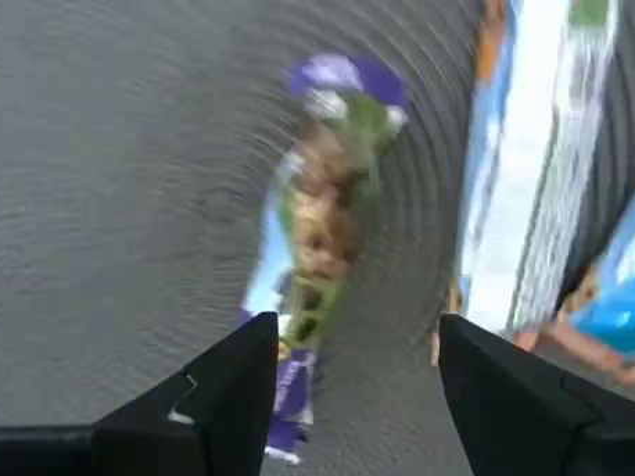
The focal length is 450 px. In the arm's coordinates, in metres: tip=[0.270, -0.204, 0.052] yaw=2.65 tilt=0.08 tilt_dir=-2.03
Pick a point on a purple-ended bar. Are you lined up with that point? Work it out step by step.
Purple-ended bar: pixel (316, 238)
Going straight down, the gripper lands at: (349, 283)
Gap right in the image ≈ -0.010 m
Gap up in the image ≈ 0.016 m
Image right, in the arm's axes = (cos(yaw), sin(yaw)) = (cos(2.65), sin(2.65)) = (-0.882, 0.472)
Image up, in the arm's axes = (-sin(yaw), cos(yaw)) = (-0.472, -0.882)
Move = gap right * image right + gap up * image up = -0.010 * (-0.882, 0.472) + 0.016 * (-0.472, -0.882) = (0.001, -0.019) m
Target = tip + move = (0.270, -0.204) + (0.001, -0.019) = (0.271, -0.223) m
Length of the move = sqrt(0.001^2 + (-0.019)^2) = 0.019 m
Lined up (within 0.02 m)? 0.019 < 0.02, so yes
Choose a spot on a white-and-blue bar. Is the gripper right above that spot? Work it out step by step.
White-and-blue bar: pixel (535, 165)
Going straight down, the gripper lands at: (349, 283)
Gap right in the image ≈ 0.049 m
Gap up in the image ≈ 0.038 m
Image right, in the arm's axes = (cos(yaw), sin(yaw)) = (cos(2.65), sin(2.65)) = (-0.882, 0.472)
Image up, in the arm's axes = (-sin(yaw), cos(yaw)) = (-0.472, -0.882)
Move = gap right * image right + gap up * image up = 0.049 * (-0.882, 0.472) + 0.038 * (-0.472, -0.882) = (-0.061, -0.010) m
Target = tip + move = (0.270, -0.204) + (-0.061, -0.010) = (0.209, -0.214) m
Length of the move = sqrt((-0.061)^2 + (-0.010)^2) = 0.062 m
Lined up (within 0.02 m)? 0.062 >= 0.02, so no
